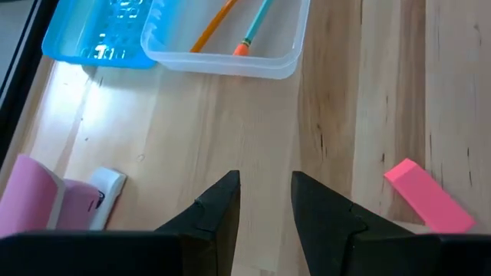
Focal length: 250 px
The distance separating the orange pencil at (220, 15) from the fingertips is 183mm.
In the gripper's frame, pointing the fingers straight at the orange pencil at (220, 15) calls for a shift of 35mm to the left and 86mm up.
